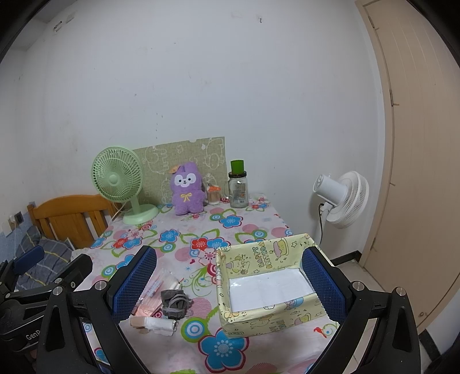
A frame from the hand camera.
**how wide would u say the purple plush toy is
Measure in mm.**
I'd say 123 mm.

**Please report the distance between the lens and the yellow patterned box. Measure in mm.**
342 mm.

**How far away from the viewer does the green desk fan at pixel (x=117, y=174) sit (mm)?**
Estimated at 527 mm.

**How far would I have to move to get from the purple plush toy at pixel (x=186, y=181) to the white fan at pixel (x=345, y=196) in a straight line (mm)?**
About 711 mm, straight-line.

